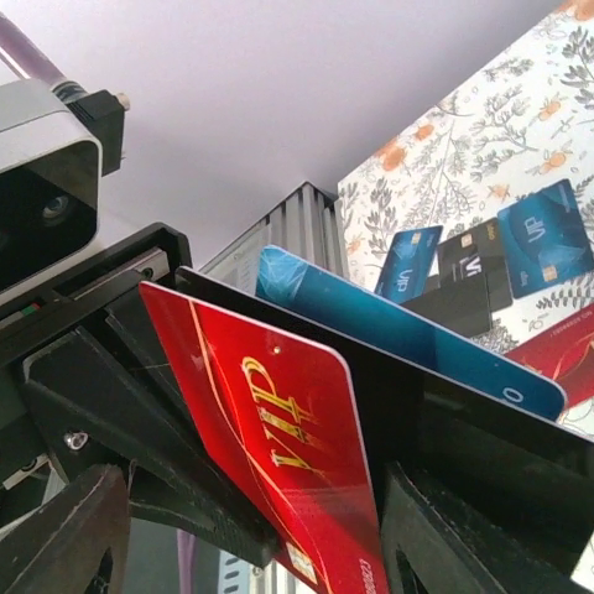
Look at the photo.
Imagine showing someone this image flipped left-to-right; which object would they see farther left, the black VIP credit card near column 453, row 306 or the red card near column 581, row 353?

The red card

If you stuck a marker halfway between the black VIP credit card near column 453, row 306 and the red card near column 581, row 353, which side of the marker would the red card near column 581, row 353 be on, right or left?

Right

